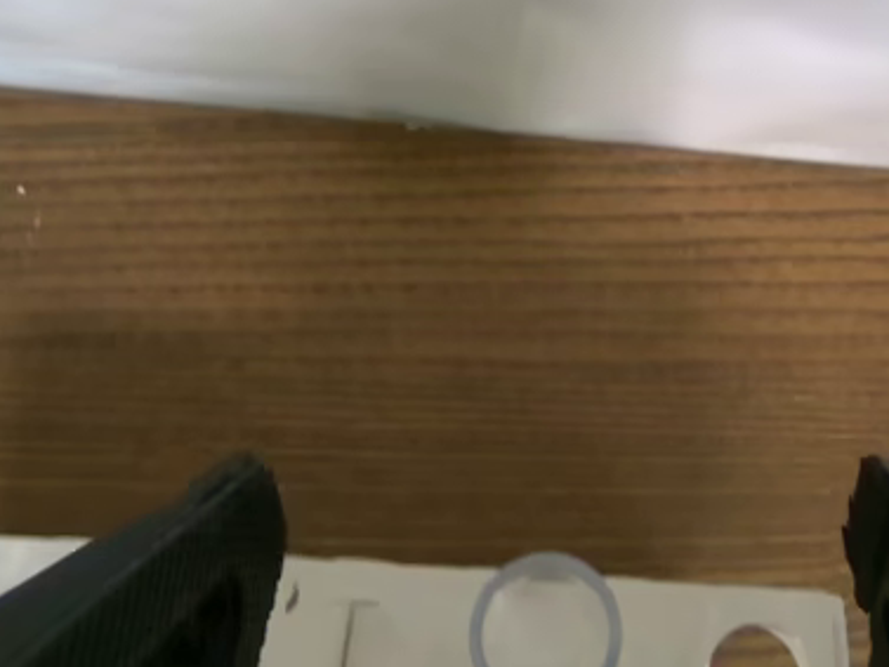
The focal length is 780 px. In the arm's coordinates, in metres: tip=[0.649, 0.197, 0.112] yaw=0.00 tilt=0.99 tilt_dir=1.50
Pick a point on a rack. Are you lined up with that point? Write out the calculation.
Rack: pixel (404, 625)
Where the gripper would land, going straight down: (512, 590)
Offset right in the picture ≈ -0.026 m
Offset up in the picture ≈ -0.009 m
Picture right, in the arm's axes = (cos(yaw), sin(yaw)) = (cos(0.00), sin(0.00)) = (1.000, 0.000)
Picture up, in the arm's axes = (-sin(yaw), cos(yaw)) = (0.000, 1.000)
Move = offset right × picture right + offset up × picture up = -0.026 × (1.000, 0.000) + (-0.009) × (0.000, 1.000) = (-0.026, -0.009) m
Target = tip + move = (0.649, 0.197) + (-0.026, -0.009) = (0.623, 0.188) m
Distance to move = √((-0.026)² + (-0.009)²) = 0.028 m
Lined up (within 0.02 m)? 0.028 ≥ 0.02, so no
